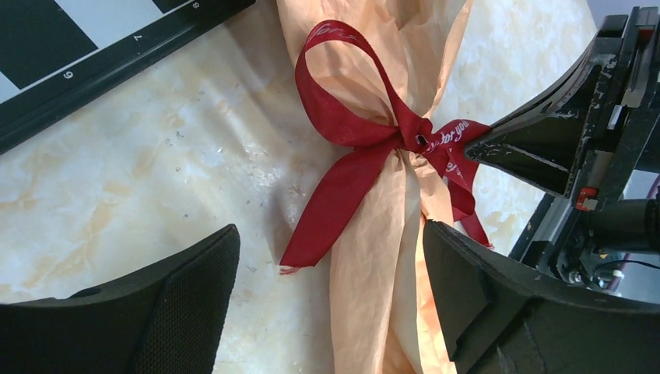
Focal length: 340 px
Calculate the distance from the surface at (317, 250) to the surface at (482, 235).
Around 17.6 cm.
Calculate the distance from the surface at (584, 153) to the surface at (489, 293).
Around 16.0 cm.
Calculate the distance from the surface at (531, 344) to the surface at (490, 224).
Around 28.0 cm.
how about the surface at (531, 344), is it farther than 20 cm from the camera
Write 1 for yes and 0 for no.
0
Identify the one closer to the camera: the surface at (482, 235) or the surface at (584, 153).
The surface at (584, 153).
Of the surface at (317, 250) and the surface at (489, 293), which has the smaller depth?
The surface at (489, 293).
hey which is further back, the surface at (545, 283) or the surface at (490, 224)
The surface at (490, 224).
